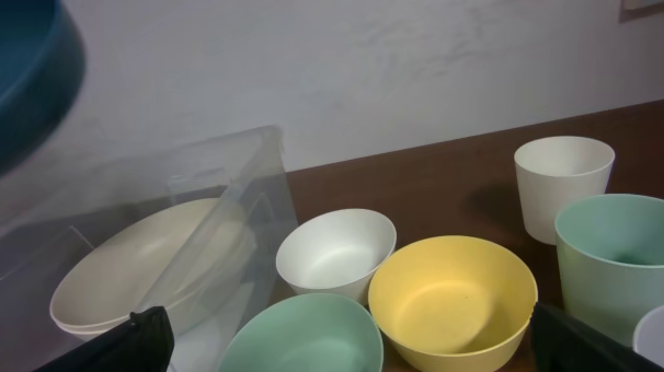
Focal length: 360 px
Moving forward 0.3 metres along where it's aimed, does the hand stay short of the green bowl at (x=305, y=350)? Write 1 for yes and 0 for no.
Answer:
0
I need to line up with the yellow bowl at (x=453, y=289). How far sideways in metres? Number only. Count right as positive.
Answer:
0.098
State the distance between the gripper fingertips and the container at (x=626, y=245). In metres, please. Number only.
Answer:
0.266
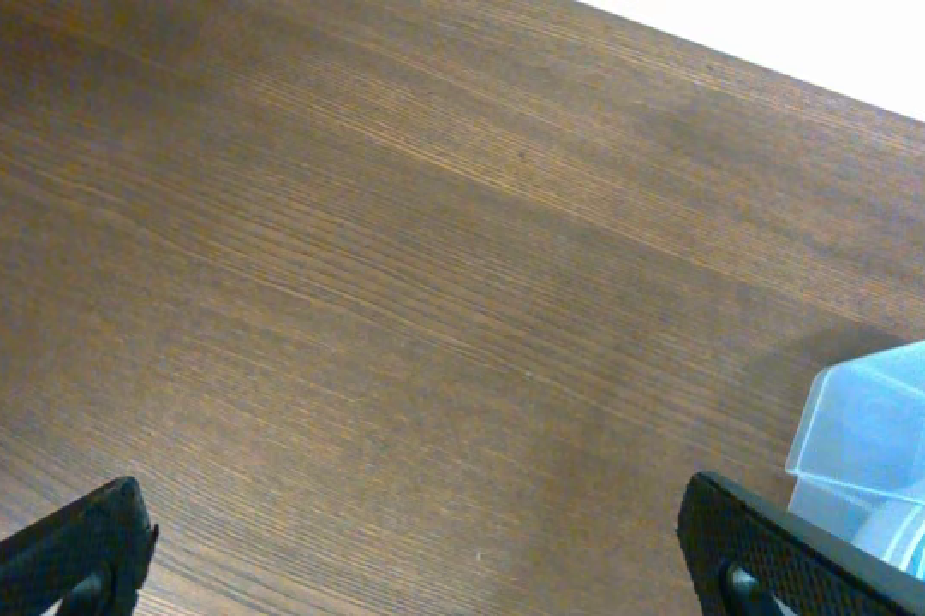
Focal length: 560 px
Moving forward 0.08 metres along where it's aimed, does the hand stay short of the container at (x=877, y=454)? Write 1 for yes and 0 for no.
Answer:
1
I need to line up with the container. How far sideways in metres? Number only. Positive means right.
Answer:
0.254
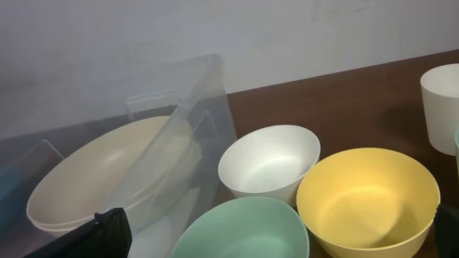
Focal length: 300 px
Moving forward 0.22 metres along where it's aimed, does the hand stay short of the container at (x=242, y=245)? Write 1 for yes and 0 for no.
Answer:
0
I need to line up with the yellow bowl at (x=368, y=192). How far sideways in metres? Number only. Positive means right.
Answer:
0.098
